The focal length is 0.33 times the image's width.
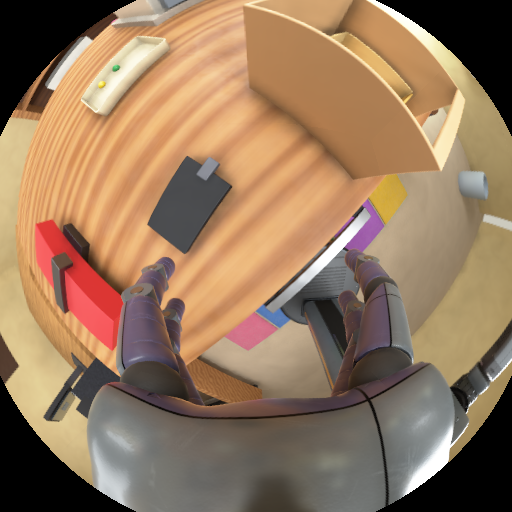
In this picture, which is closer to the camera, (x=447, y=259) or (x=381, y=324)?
(x=381, y=324)

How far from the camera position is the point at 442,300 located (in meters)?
1.393

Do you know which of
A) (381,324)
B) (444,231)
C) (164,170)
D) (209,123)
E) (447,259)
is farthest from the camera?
(447,259)

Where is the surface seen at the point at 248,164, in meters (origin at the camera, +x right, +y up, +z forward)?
(-0.010, 0.128, 0.214)

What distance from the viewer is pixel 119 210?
0.753ft

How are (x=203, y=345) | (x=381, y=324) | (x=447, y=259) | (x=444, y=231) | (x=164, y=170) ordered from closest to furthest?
(x=381, y=324) < (x=164, y=170) < (x=203, y=345) < (x=444, y=231) < (x=447, y=259)

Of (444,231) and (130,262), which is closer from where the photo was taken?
(130,262)

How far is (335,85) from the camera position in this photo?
0.084m

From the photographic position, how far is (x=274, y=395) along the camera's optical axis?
6.046ft

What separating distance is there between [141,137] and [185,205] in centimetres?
16.3

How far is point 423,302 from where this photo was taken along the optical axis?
1390 mm

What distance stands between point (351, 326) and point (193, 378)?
1633 millimetres

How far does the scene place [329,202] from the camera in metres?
0.229

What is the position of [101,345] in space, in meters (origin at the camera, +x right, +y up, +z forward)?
(-0.539, -0.312, 0.358)

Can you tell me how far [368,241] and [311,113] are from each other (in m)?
1.285

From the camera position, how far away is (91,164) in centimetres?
19.5

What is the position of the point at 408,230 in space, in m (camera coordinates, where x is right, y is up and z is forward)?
(1.415, 0.237, 1.120)

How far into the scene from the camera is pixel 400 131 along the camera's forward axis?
76 millimetres

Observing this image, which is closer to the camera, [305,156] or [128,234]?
[305,156]

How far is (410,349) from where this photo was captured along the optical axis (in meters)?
0.032

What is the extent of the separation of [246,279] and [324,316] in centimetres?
75.3

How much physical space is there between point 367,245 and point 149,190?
140.3cm

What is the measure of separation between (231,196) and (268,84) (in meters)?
0.172
